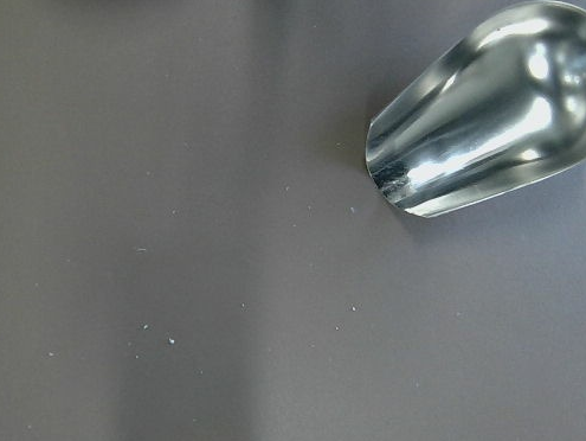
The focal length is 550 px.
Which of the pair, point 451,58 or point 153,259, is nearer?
point 451,58

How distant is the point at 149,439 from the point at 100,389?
1.76 inches

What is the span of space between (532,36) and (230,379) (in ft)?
0.886

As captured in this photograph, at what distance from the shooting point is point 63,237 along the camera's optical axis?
0.349 meters

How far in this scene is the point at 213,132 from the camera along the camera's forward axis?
350 millimetres

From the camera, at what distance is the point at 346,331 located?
0.344m

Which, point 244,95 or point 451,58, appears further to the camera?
point 244,95

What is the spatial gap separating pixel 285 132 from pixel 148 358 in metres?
0.169

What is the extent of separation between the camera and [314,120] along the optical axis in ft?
1.146

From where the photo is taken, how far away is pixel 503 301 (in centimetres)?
34.4

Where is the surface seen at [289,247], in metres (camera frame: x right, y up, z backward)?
(-0.002, -0.017, -0.346)

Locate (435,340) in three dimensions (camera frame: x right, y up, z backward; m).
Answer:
(0.088, -0.075, -0.343)

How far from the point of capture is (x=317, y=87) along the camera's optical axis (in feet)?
1.148

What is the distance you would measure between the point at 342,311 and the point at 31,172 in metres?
0.220

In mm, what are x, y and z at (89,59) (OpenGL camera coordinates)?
(-133, 105, -353)

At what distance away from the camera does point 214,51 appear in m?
0.352

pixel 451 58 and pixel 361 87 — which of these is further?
pixel 361 87

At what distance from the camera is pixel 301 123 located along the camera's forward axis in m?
0.349

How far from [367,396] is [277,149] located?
0.164 metres

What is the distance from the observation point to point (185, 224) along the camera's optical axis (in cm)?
34.8

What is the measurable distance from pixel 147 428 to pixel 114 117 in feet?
0.657
